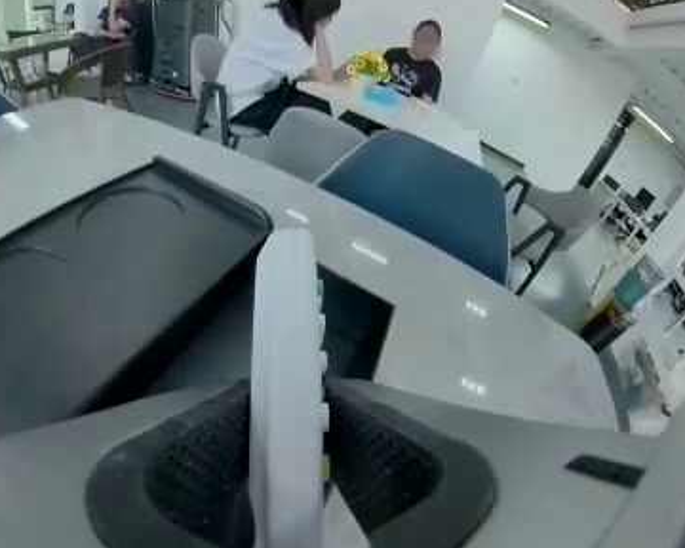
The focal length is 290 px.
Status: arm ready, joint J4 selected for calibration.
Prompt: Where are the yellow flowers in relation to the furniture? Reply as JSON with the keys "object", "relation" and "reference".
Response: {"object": "yellow flowers", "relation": "on", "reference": "white table in the background"}

Prompt: Which lies at a shorter distance from the camera: the spot at pixel (335, 322) or the box at (80, 301)?
Response: The box at (80, 301).

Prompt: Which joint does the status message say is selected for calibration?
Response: The selected joint is J4.

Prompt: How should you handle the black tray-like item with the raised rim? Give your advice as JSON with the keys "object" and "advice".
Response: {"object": "black tray-like item", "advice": "Grasp it by its raised rim and keep it level while lifting, so it does not slip or tip."}

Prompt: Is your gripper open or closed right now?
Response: My gripper is closed around a slim white object with buttons.

Prompt: Estimate depth: the remote at (290, 377).
Response: 3.6 inches.

